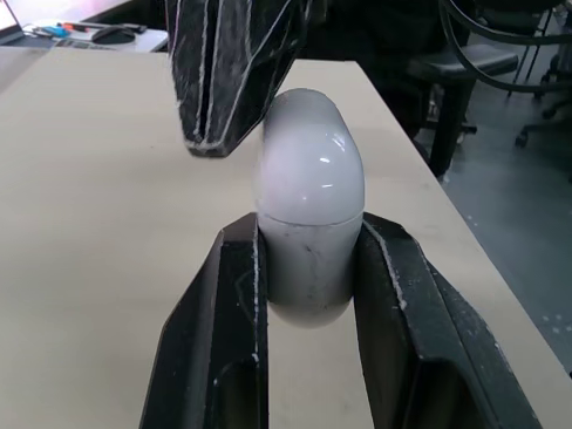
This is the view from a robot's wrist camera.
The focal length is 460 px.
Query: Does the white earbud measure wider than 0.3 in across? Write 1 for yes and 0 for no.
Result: 1
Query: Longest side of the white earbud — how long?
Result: ~1.8 in
